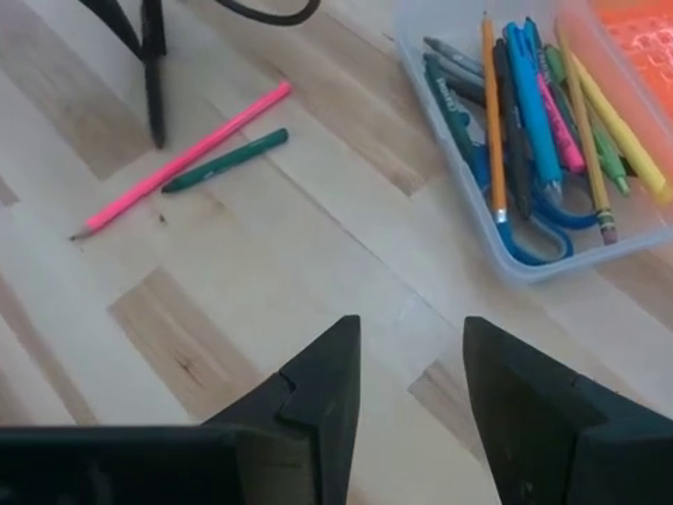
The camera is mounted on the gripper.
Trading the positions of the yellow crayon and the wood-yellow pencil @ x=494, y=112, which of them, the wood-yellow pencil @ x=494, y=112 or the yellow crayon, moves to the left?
the yellow crayon

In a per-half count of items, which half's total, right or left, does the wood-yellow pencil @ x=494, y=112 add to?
right

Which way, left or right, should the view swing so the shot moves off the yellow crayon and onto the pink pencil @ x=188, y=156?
left

